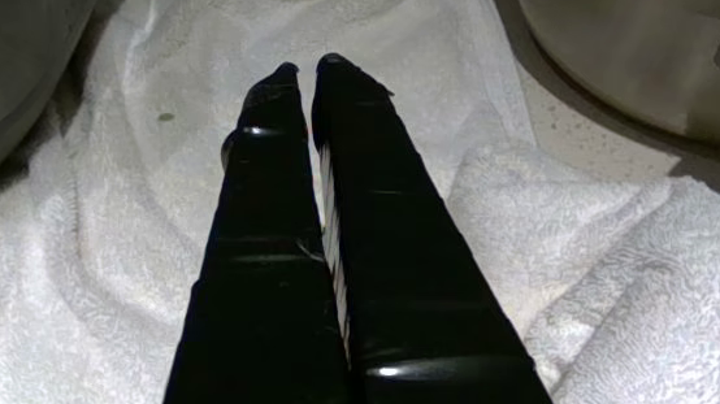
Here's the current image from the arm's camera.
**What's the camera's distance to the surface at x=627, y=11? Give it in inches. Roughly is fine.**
16in

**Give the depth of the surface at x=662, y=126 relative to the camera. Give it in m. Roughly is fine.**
0.45m

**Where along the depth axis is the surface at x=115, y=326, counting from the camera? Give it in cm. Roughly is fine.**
34cm

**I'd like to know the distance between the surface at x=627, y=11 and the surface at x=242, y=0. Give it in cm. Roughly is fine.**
21cm

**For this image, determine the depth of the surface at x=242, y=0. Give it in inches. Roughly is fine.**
19in

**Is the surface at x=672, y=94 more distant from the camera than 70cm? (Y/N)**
N

